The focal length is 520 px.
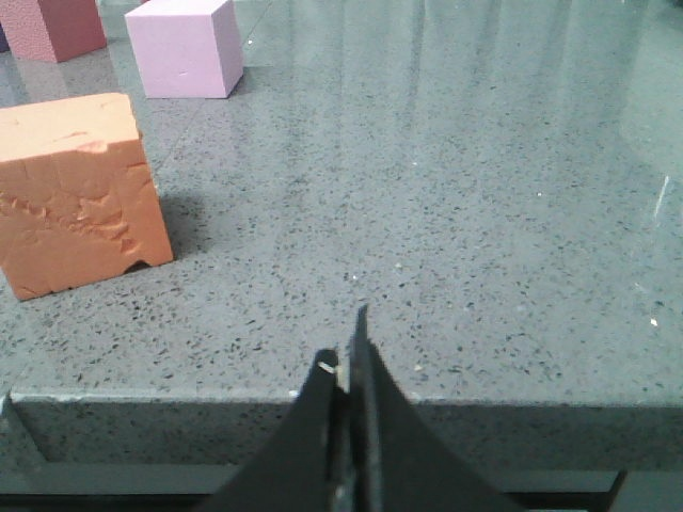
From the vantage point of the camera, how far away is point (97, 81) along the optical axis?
442 millimetres

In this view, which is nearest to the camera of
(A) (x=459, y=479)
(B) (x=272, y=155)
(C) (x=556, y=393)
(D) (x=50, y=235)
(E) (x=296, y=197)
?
(A) (x=459, y=479)

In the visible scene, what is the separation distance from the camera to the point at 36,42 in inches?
19.07

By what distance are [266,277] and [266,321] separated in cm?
2.7

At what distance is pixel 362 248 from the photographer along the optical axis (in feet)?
0.782

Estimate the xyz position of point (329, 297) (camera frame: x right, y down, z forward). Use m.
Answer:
(-0.004, 0.022, 0.212)

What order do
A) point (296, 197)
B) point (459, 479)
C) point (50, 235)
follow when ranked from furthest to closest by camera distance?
point (296, 197) → point (50, 235) → point (459, 479)

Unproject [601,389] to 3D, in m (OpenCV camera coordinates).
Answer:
(0.085, 0.047, 0.171)

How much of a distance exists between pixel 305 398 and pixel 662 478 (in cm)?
16.1

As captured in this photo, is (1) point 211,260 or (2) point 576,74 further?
(2) point 576,74

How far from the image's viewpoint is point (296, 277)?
0.222m

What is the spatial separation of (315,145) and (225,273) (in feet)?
0.430

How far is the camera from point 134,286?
0.728ft

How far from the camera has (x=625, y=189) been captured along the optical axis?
0.893ft

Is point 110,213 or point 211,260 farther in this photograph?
point 211,260

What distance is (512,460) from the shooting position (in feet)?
0.595

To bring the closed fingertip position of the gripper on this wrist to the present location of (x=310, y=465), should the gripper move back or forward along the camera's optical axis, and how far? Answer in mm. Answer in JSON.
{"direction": "back", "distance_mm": 45}

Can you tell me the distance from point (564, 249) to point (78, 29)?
47.9 cm

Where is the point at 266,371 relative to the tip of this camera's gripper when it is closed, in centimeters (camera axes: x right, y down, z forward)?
(-2.8, 1.2, 6.5)

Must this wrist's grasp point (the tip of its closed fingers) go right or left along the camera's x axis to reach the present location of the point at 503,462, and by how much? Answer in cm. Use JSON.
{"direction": "right", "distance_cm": 5.4}

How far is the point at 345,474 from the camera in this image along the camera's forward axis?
0.302 ft

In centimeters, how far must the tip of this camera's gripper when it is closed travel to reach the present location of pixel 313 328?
8.2

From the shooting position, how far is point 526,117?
1.154ft

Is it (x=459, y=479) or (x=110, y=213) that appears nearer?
(x=459, y=479)

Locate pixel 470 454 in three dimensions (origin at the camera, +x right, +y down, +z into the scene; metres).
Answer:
(0.045, 0.072, 0.181)

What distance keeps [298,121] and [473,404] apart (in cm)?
24.6

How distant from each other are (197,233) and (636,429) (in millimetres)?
194
